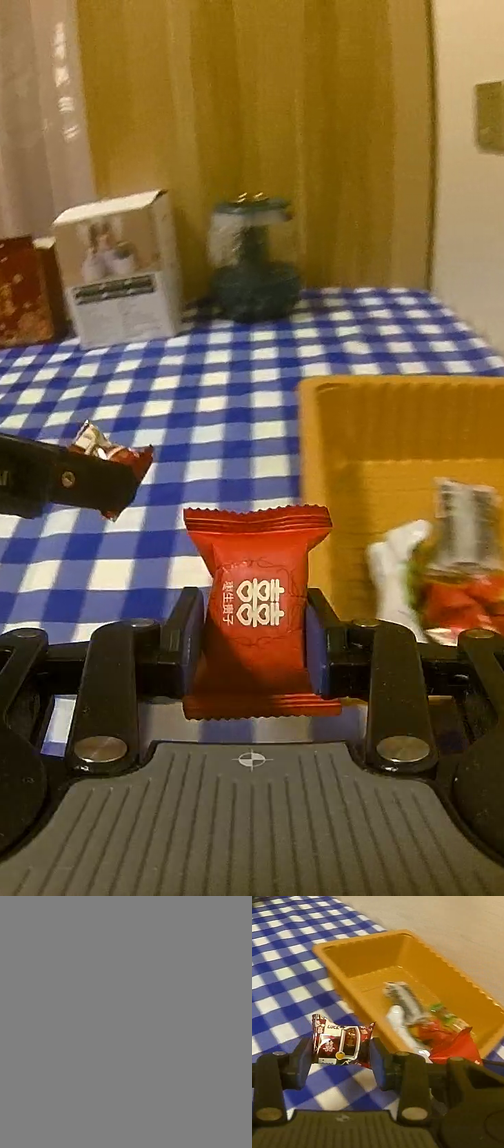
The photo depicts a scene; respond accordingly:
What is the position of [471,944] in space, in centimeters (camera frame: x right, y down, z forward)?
(18.5, -14.1, 44.3)

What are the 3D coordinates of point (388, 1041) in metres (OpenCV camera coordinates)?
(0.013, 0.022, 0.294)

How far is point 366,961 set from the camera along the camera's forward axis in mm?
417

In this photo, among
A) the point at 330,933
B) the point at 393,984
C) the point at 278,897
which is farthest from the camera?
the point at 278,897

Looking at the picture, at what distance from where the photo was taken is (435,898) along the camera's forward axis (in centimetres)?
44.9

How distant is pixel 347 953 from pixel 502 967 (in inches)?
11.29

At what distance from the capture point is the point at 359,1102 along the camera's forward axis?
275 millimetres

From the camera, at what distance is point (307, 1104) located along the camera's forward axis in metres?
0.255

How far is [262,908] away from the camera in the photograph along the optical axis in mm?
505

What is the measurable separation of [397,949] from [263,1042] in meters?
0.293

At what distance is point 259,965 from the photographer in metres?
0.376

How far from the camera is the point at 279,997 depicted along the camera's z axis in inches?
13.53

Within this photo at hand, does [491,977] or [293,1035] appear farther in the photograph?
[491,977]

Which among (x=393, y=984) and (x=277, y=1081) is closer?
(x=277, y=1081)

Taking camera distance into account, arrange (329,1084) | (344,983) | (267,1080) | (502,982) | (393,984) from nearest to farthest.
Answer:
(267,1080)
(329,1084)
(344,983)
(393,984)
(502,982)

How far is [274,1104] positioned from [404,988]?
1.119ft

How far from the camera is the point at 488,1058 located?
1.215ft

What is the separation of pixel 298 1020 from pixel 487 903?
37.7cm

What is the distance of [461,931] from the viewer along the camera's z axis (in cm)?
44.5

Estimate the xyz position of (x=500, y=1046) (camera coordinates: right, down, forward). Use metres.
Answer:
(0.213, 0.049, 0.395)

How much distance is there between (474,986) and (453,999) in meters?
0.046

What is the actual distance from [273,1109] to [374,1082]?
9.42 inches

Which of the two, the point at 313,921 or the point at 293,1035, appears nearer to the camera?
the point at 293,1035
